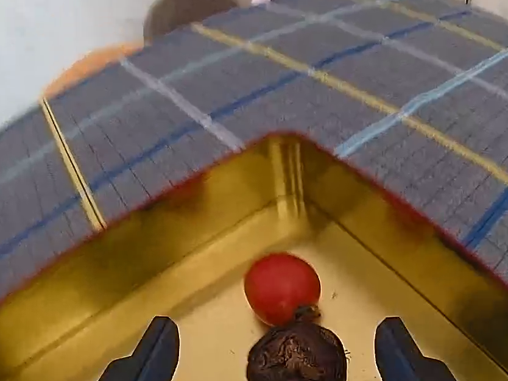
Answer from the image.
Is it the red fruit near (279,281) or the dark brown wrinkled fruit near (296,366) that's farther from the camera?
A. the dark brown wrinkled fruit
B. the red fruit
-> B. the red fruit
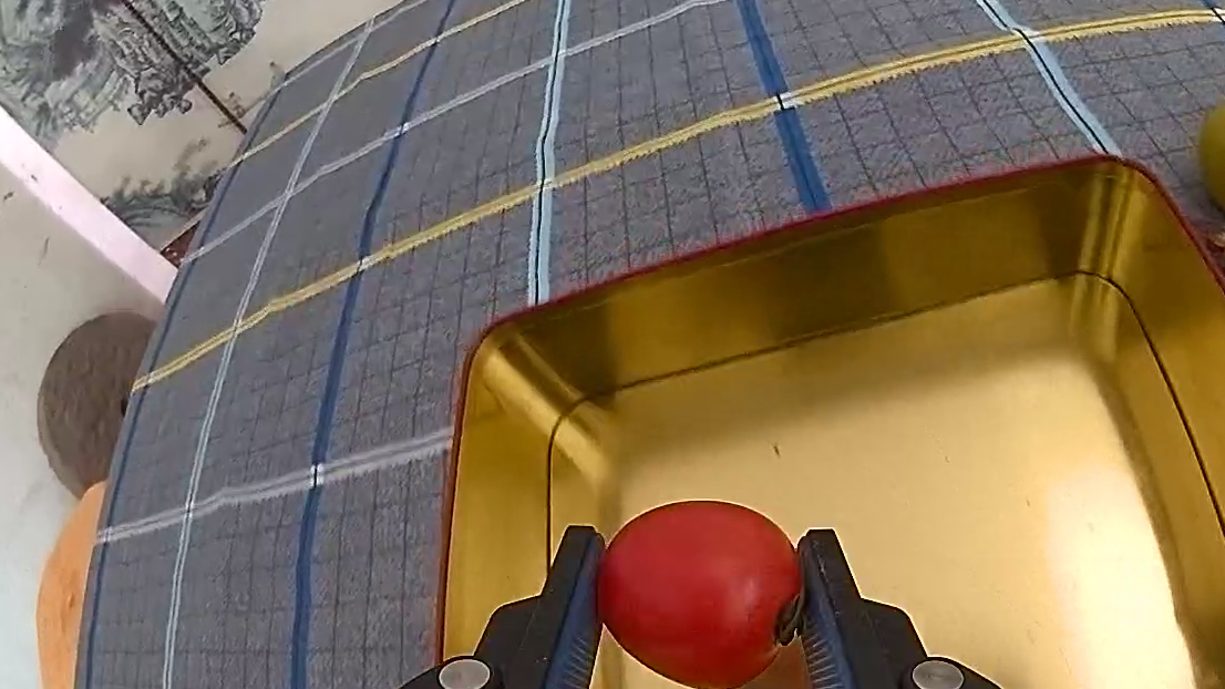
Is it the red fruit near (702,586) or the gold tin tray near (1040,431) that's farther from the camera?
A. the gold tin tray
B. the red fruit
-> A. the gold tin tray
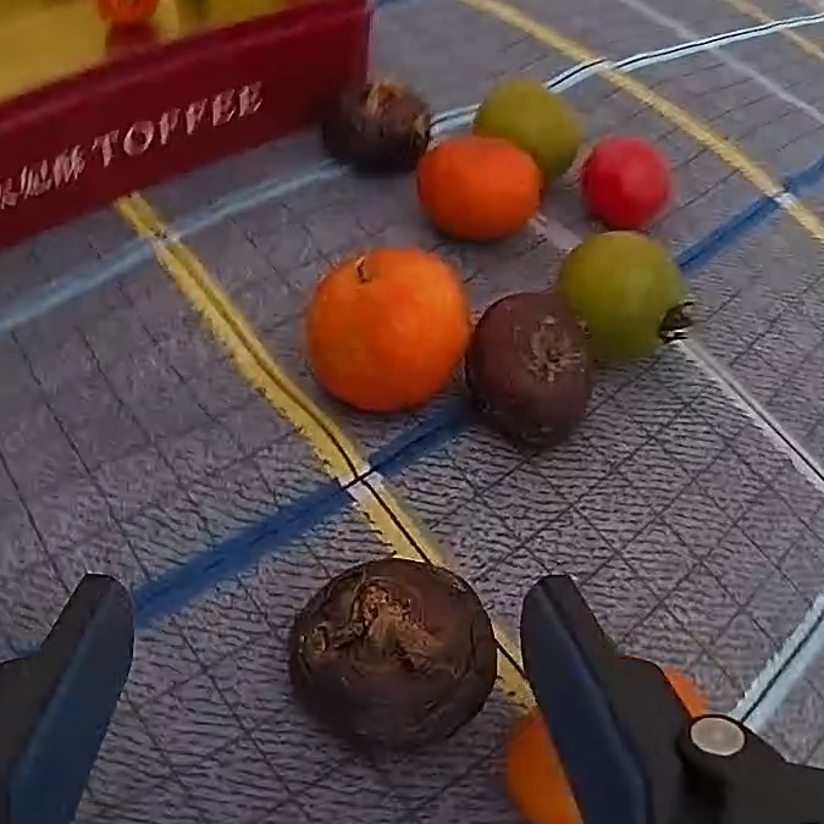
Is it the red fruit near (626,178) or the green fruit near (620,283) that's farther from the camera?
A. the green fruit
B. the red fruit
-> B. the red fruit
